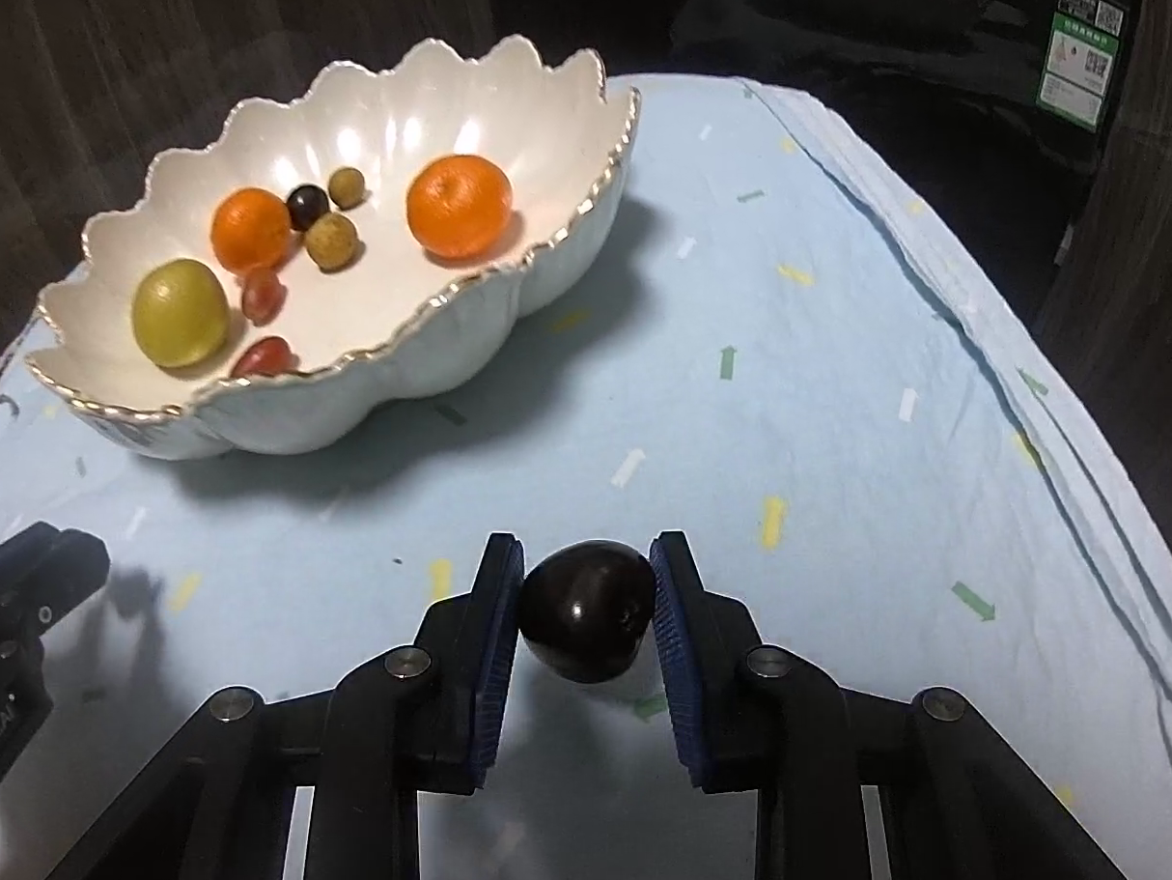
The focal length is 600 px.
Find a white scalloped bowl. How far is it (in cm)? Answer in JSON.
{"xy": [423, 345], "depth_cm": 14.6}
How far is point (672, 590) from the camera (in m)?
0.092
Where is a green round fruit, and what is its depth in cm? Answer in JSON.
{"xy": [177, 305], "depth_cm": 20.4}
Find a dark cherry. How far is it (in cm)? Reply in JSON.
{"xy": [584, 607], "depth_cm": 10.3}
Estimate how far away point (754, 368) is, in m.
0.200
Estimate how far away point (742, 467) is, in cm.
17.5
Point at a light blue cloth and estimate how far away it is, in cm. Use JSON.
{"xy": [884, 445], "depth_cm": 17.1}
